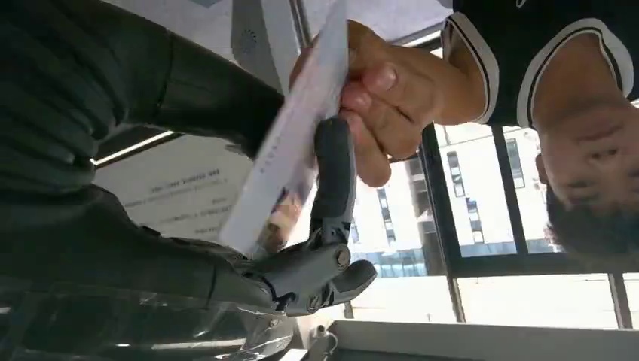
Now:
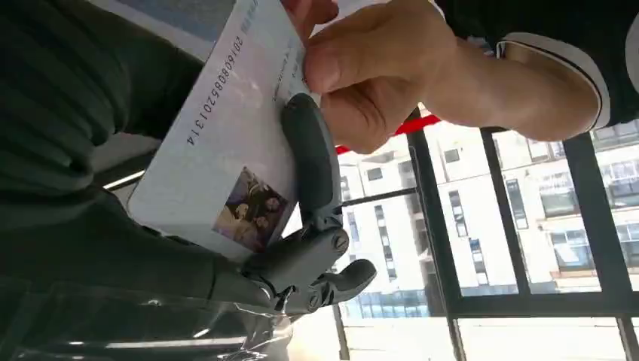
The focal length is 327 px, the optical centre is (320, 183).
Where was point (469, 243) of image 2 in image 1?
[466, 203]
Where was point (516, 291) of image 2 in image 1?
[513, 250]
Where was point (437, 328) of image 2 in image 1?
[436, 286]
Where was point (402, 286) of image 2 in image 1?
[400, 247]
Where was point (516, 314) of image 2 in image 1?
[511, 270]
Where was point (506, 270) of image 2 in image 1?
[501, 228]
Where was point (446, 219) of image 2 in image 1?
[445, 181]
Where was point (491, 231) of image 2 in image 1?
[490, 190]
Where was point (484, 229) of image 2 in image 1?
[482, 189]
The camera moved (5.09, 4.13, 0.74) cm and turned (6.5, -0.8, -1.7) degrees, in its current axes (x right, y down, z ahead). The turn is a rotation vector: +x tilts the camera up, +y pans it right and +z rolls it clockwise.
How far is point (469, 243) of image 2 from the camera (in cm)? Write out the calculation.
Match in image 1: (466, 203)
Lens distortion: small
Without the rotation = (466, 203) rotated by (-6.5, 0.8, 1.7) degrees = (472, 245)
Shift in x = 472 - 469 = 3 px, too small to triangulate
Depth by eye ≈ 329.5 cm
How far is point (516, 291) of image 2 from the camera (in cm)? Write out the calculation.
Match in image 1: (513, 250)
Lens distortion: small
Without the rotation = (513, 250) rotated by (-6.5, 0.8, 1.7) degrees = (523, 297)
Shift in x = 523 - 516 = 7 px, too small to triangulate
Depth by eye ≈ 307.3 cm
